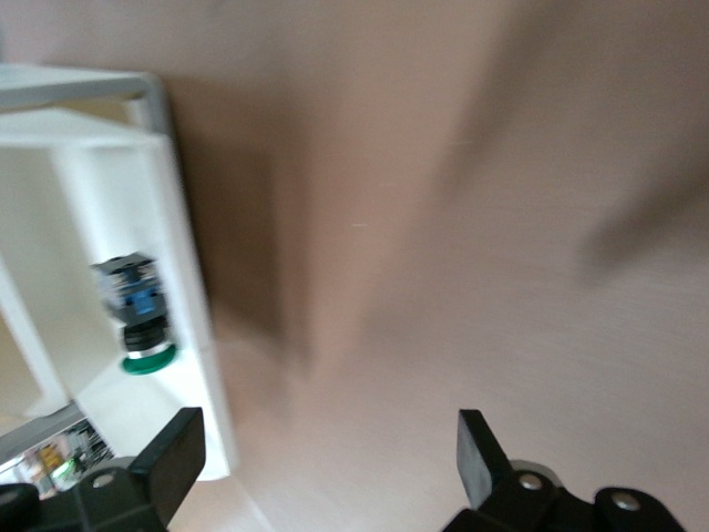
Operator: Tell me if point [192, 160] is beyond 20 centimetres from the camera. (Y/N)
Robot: Y
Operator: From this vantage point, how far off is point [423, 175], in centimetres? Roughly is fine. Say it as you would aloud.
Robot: twenty-two centimetres
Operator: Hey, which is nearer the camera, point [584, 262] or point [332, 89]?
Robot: point [584, 262]
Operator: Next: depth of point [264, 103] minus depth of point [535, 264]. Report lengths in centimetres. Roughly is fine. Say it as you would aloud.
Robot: nine centimetres
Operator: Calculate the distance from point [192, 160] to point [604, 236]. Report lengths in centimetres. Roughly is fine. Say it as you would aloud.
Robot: thirty-three centimetres
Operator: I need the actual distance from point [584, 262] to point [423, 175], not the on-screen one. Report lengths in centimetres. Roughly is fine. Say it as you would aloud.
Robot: nine centimetres
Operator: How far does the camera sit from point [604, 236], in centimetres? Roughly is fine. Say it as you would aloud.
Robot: seventeen centimetres
